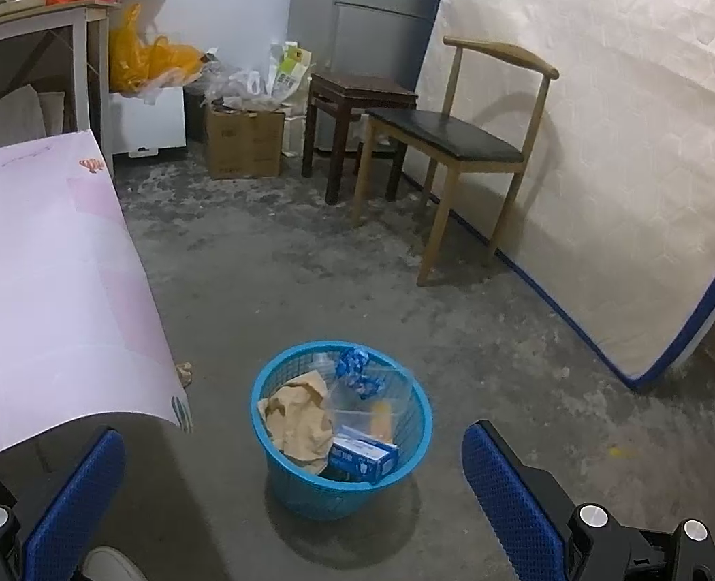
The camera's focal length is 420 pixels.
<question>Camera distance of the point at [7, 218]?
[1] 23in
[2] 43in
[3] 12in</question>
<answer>3</answer>
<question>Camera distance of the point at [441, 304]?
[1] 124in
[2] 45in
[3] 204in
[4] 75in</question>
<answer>2</answer>
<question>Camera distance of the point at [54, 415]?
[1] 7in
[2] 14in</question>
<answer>1</answer>
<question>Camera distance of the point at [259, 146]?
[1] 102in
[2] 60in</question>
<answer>2</answer>
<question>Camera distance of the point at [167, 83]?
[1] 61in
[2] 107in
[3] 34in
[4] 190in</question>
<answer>1</answer>
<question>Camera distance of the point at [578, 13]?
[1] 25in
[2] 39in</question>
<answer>2</answer>
